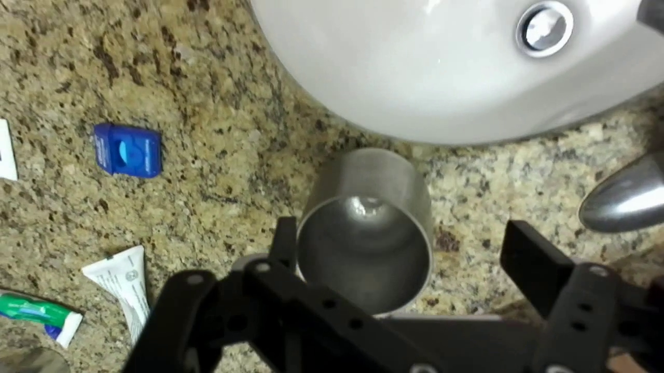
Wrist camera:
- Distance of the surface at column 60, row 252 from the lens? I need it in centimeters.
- approx. 39.6 cm
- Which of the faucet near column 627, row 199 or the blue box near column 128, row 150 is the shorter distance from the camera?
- the faucet
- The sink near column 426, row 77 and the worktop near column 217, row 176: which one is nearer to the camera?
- the sink
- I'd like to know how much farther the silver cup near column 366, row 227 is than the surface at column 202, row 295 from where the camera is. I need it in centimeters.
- approx. 20.4 cm
